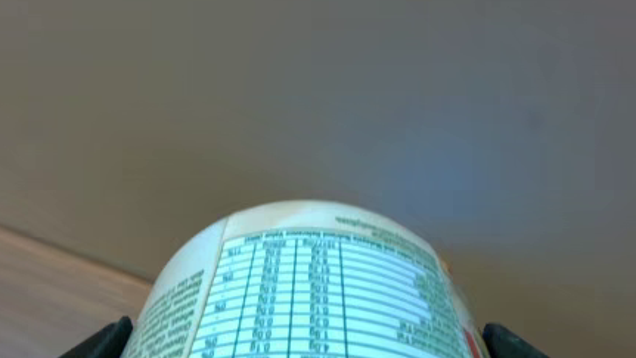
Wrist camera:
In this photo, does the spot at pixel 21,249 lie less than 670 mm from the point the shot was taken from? yep
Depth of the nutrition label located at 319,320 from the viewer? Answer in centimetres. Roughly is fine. 7 cm
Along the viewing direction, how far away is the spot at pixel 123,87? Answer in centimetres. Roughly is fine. 27 cm
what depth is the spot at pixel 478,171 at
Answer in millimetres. 214 mm
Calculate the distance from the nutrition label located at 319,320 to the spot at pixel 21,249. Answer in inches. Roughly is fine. 16 in
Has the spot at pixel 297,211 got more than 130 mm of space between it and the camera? nope
